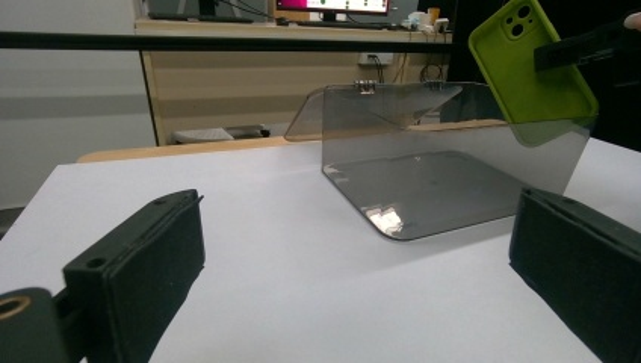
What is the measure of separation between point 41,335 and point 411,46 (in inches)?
55.36

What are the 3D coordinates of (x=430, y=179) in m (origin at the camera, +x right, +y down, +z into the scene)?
(0.084, -0.002, 0.255)

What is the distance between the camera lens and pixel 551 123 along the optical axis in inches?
11.06

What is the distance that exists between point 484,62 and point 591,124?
0.131 m

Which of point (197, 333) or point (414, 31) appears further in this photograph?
point (414, 31)

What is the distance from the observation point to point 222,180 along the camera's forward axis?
36.2cm

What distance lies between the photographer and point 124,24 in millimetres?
1123

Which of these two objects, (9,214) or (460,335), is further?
(9,214)

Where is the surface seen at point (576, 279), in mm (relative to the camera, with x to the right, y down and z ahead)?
(55, 21, 70)

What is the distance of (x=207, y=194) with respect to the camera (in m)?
0.334

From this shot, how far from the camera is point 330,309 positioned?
0.209 metres

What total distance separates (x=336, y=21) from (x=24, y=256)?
5.937ft

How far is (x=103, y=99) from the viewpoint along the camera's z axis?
3.945 feet

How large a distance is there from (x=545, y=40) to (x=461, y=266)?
0.254 meters

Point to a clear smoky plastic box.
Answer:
(424, 162)

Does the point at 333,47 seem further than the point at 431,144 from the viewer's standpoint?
Yes

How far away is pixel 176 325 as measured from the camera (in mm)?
193

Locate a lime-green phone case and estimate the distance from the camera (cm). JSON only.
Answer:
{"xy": [529, 64], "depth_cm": 34.6}

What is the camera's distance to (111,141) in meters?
1.271
